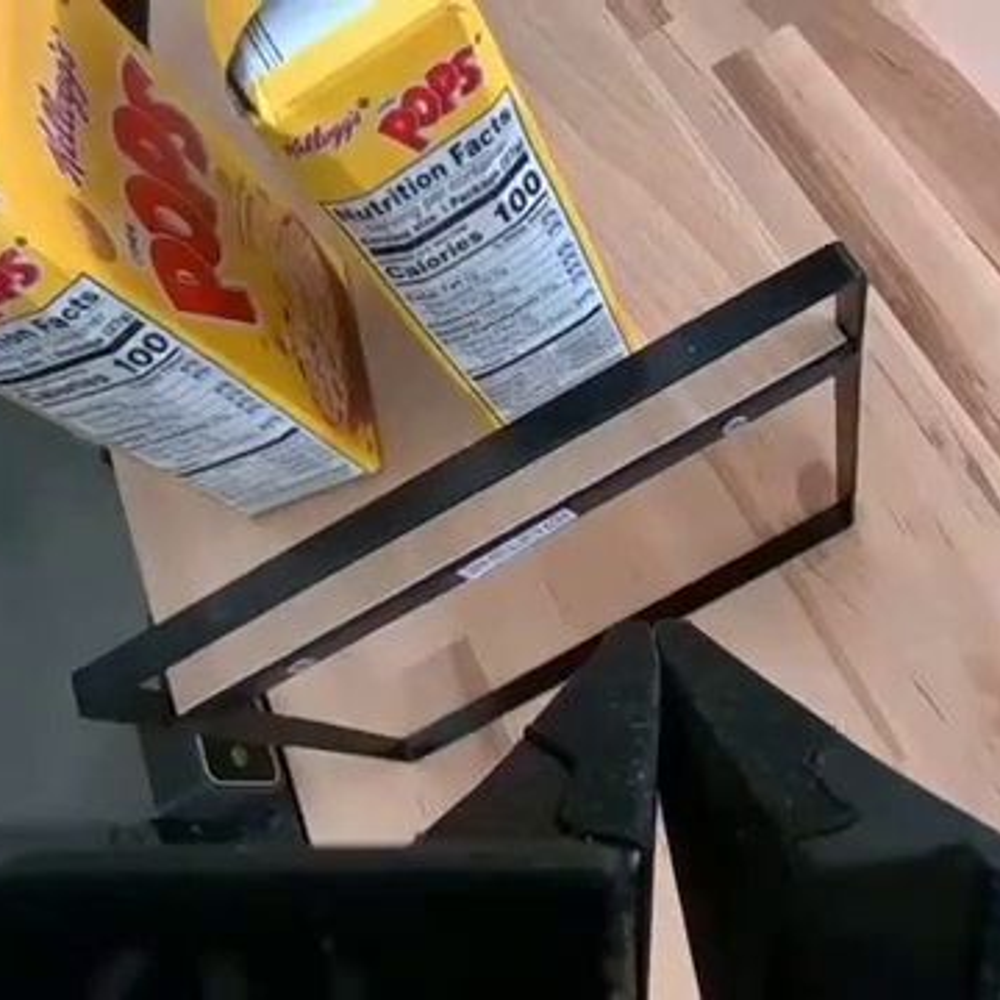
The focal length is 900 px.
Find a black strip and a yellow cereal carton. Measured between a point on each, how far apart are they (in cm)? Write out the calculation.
Black strip: pixel (104, 681), depth ≈ 21.1 cm
Yellow cereal carton: pixel (23, 220), depth ≈ 14.0 cm
Offset in the image plane ≈ 9.0 cm
Depth offset = 21.1 - 14.0 = 7.1 cm
Distance = √(offset in the image plane² + depth offset²) = √(9.0² + 7.1²) = 11.5 cm
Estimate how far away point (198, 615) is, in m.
0.207
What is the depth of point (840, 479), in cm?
32.9
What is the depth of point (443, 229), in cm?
16.1
